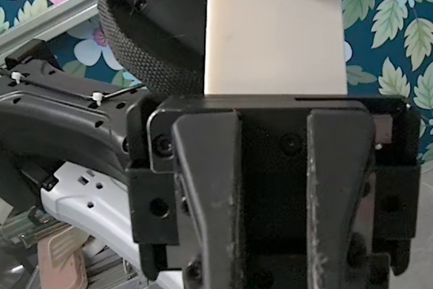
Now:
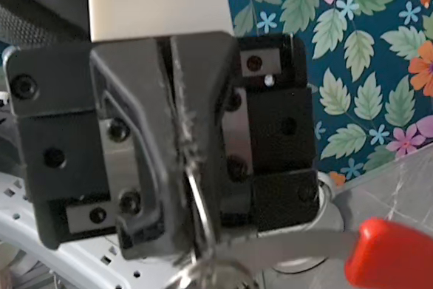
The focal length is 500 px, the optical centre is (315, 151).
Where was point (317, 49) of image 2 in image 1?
[376, 38]
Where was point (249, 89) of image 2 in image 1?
moved
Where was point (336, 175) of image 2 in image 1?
hidden
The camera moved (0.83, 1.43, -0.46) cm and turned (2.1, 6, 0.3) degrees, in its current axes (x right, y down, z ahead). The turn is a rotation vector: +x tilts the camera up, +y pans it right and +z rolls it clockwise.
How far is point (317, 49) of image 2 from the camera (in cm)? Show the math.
Match in image 1: (376, 38)
Lens distortion: small, but non-square pixels can throw off triangulation
Estimated depth ≈ 71.8 cm
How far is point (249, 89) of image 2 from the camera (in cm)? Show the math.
Match in image 1: it moved, so can't triangulate
Estimated depth ≈ 18.7 cm
